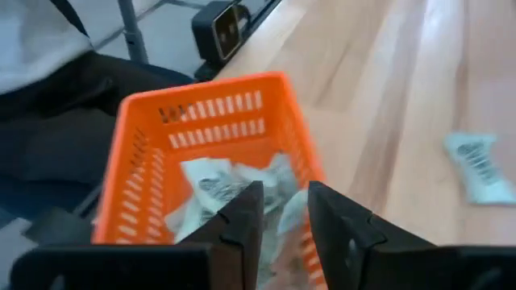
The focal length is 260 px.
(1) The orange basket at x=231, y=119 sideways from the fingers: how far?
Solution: 1.3 in left, more or less.
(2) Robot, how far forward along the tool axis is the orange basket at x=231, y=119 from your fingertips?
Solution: The orange basket at x=231, y=119 is 3.9 in ahead.
